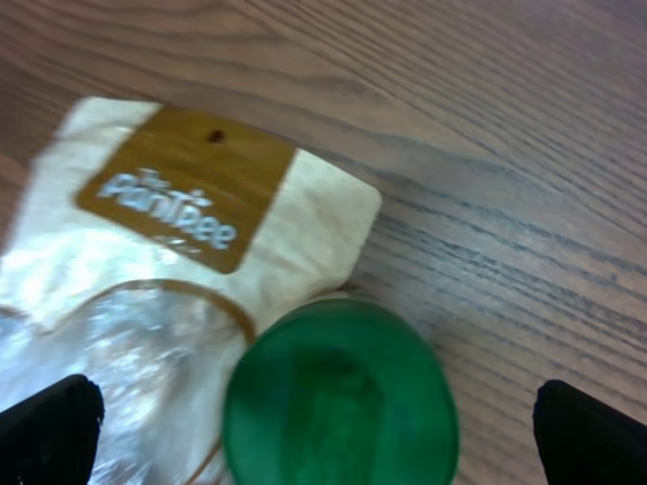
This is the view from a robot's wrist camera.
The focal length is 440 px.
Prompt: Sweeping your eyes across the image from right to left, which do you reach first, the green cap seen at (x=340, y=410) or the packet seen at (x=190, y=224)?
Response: the green cap

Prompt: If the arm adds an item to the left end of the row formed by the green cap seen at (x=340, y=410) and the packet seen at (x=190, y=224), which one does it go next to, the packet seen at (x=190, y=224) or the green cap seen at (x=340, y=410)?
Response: the packet

